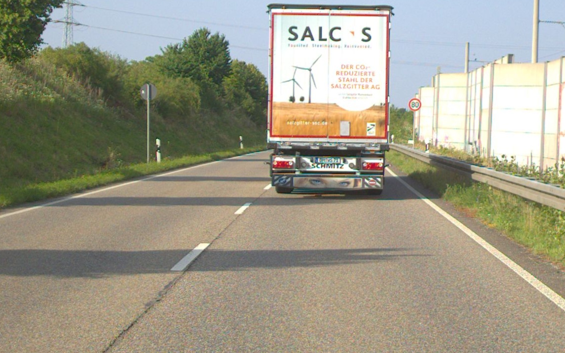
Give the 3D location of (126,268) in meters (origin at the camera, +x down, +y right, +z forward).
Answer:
(0.94, -1.60, 17.75)

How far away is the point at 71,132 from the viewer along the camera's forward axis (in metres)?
60.4

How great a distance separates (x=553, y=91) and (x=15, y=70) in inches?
922

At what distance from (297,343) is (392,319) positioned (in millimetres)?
1892

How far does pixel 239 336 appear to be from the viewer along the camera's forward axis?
40.6 feet

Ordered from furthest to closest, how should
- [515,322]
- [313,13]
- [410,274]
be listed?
[313,13] > [410,274] > [515,322]

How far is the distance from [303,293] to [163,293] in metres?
1.26

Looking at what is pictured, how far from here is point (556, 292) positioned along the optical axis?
52.7 feet

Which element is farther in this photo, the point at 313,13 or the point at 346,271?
the point at 313,13

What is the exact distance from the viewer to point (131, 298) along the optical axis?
1482 cm

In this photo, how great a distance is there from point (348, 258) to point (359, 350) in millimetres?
8072

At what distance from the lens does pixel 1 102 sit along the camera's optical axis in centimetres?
5505

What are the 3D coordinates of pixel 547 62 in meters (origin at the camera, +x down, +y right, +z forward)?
(-5.23, 12.31, 79.45)

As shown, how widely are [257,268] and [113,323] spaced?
213 inches

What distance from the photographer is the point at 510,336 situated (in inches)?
498

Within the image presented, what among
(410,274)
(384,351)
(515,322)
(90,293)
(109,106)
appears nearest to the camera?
(384,351)

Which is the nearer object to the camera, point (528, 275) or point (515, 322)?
point (515, 322)

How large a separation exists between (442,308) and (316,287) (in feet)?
6.29

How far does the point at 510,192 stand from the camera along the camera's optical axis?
33.6 m

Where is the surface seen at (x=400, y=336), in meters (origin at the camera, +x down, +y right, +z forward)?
(1.16, 0.86, 12.53)

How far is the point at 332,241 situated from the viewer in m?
22.6

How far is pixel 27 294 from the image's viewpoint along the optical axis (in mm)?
14899
